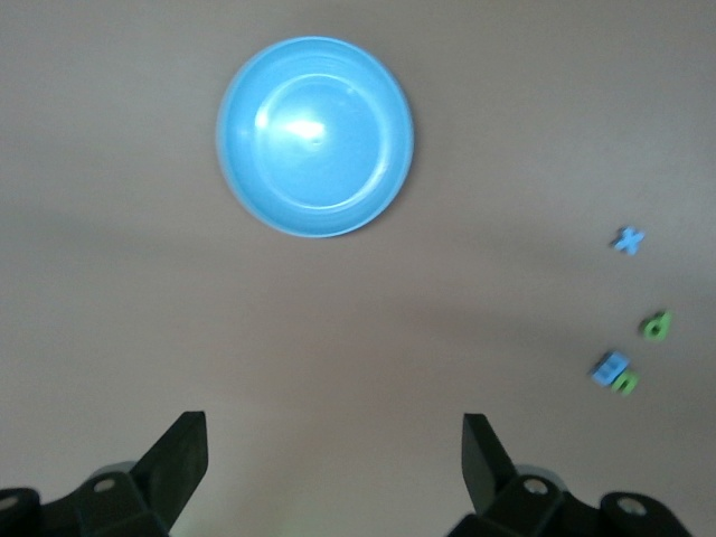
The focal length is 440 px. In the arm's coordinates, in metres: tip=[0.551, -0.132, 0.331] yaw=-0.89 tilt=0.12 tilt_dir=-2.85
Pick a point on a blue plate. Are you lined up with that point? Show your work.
Blue plate: pixel (314, 129)
Going straight down, the gripper lands at: (366, 267)
Offset right in the image ≈ -0.053 m
Offset up in the image ≈ 0.152 m
Image right, in the arm's axes = (cos(yaw), sin(yaw)) = (cos(-0.89), sin(-0.89)) = (0.629, -0.777)
Image up, in the arm's axes = (-sin(yaw), cos(yaw)) = (0.777, 0.629)
Move = offset right * image right + offset up * image up = -0.053 * (0.629, -0.777) + 0.152 * (0.777, 0.629) = (0.085, 0.137) m
Target = tip + move = (0.551, -0.132) + (0.085, 0.137) = (0.636, 0.005) m
Distance to move = sqrt(0.085^2 + 0.137^2) = 0.161 m
Lined up (within 0.02 m)? 0.161 >= 0.02, so no
